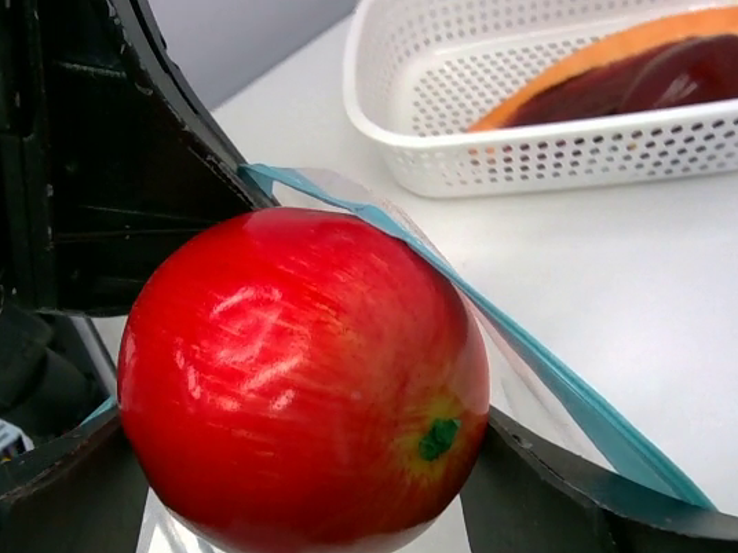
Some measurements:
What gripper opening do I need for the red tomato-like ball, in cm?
7.6
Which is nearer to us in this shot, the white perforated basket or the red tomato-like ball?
red tomato-like ball
